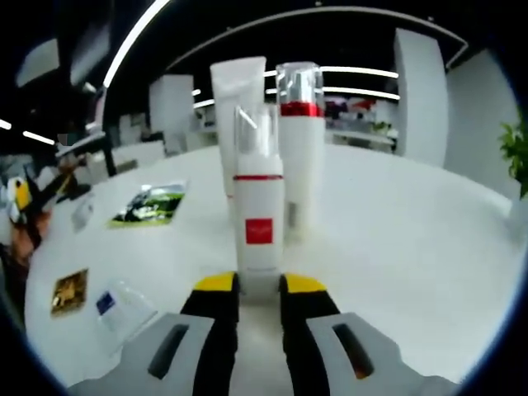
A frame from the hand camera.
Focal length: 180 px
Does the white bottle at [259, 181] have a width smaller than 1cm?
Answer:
no
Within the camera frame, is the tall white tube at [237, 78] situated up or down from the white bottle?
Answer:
up
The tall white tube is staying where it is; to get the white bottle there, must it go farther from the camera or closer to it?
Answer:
farther
